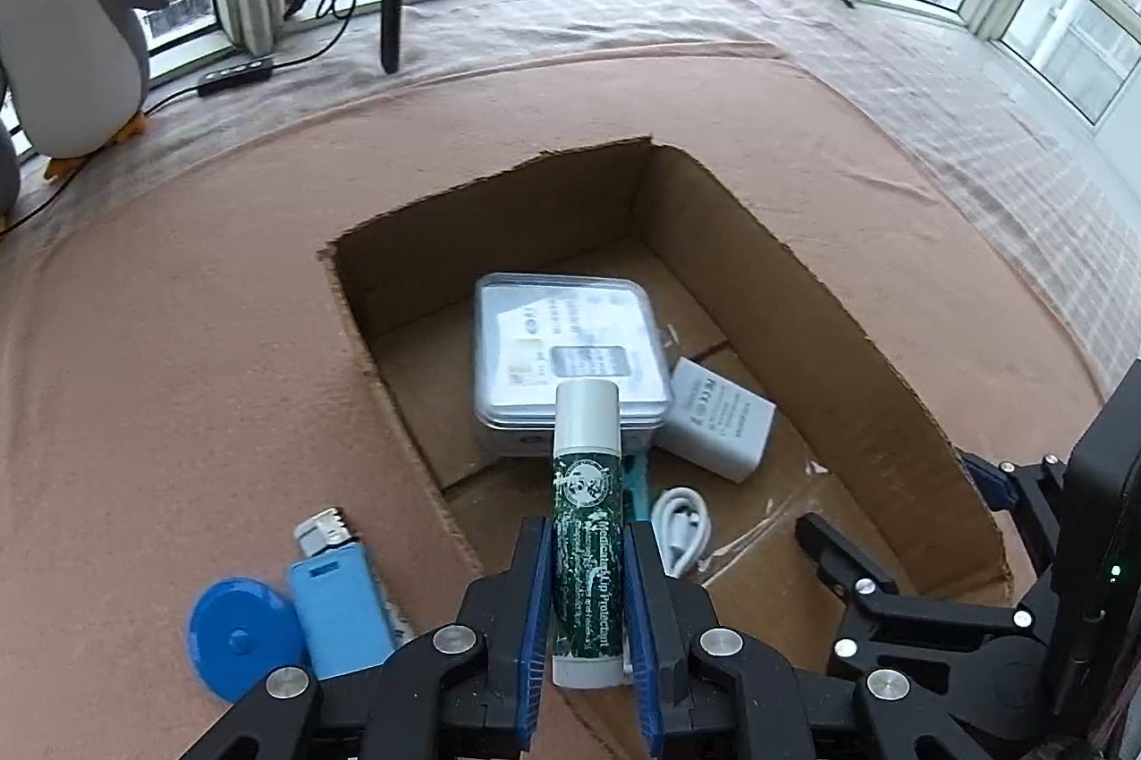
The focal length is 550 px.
### To line the green lip balm tube up vertically with the blue lighter in the picture, must the green lip balm tube slide to the right?
(A) yes
(B) no
(B) no

### After a quarter turn clockwise of the image, which of the round blue tape measure or the green lip balm tube lies closer to the left edge?
(A) the green lip balm tube
(B) the round blue tape measure
(B) the round blue tape measure

### Starting your eye at the blue lighter in the image and moving it to the green lip balm tube, does your gaze move left or right?
(A) left
(B) right
(B) right

### Using a depth slice that isolates whichever of the green lip balm tube and the blue lighter is nearer, would the slice contain the blue lighter?
(A) yes
(B) no
(B) no

### A robot reported the blue lighter as the less distant object compared with the green lip balm tube. Was that report accurate?
(A) yes
(B) no
(B) no

### Was the camera aimed too far right to have the open cardboard box at pixel [871, 351] centred?
(A) no
(B) yes
(A) no

